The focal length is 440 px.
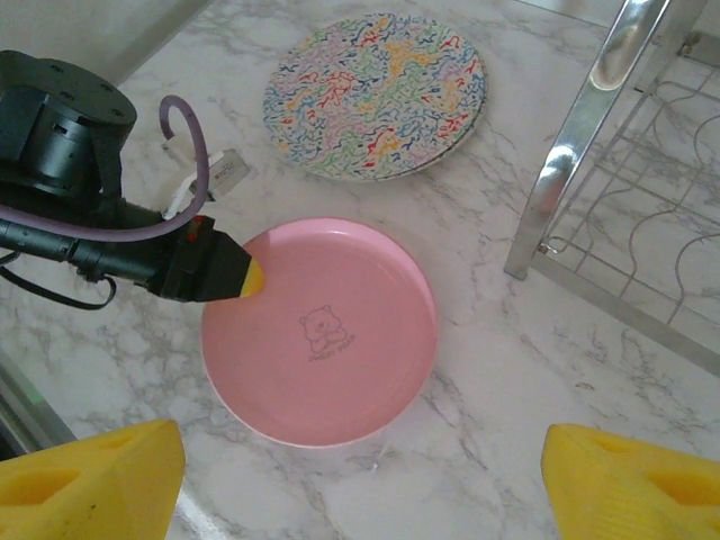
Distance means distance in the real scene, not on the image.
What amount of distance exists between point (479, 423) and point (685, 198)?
0.951 feet

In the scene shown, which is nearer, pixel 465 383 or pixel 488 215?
pixel 465 383

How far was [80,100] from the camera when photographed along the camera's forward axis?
24.7 centimetres

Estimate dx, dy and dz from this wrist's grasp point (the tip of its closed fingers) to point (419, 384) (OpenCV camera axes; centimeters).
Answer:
(4.7, 5.3, 26.3)

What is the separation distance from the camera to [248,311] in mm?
402

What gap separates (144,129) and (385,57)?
32.2cm

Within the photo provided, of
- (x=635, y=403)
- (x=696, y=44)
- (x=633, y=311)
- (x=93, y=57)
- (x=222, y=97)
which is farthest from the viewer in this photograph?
(x=93, y=57)

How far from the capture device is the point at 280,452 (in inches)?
14.87

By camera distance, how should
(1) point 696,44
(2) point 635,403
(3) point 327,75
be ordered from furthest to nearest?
(3) point 327,75
(1) point 696,44
(2) point 635,403

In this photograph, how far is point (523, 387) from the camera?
36.8 cm

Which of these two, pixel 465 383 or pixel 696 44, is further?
pixel 696 44

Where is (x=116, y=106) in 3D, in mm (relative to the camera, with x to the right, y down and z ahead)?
(-149, -102, 268)

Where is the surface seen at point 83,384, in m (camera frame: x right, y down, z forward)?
(-0.273, 0.109, 0.435)

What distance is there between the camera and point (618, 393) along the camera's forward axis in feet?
1.165

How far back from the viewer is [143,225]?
0.311 meters

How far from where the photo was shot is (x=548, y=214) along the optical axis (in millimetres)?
307

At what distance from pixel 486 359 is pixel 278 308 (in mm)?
191

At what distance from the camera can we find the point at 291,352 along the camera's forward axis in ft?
1.292

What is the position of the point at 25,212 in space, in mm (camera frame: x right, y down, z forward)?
(-194, -36, 255)

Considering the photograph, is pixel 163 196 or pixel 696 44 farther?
pixel 696 44

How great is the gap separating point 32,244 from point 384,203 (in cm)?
30.5

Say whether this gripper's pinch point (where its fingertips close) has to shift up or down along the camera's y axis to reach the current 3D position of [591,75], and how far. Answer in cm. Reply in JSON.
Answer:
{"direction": "up", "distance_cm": 14.6}

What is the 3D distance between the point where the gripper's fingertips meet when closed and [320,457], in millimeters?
304

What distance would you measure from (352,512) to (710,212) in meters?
0.415

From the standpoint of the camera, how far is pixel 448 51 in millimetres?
517

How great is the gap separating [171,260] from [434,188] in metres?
0.272

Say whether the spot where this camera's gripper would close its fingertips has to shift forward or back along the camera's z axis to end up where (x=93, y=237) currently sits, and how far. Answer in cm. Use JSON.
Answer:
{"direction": "forward", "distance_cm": 17.0}
